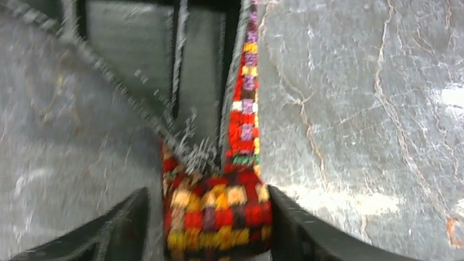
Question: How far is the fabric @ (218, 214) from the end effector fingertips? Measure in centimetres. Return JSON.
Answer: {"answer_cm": 3.8}

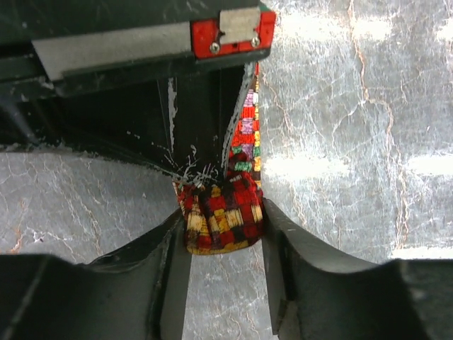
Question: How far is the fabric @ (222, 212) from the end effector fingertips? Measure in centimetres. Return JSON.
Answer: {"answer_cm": 2.4}

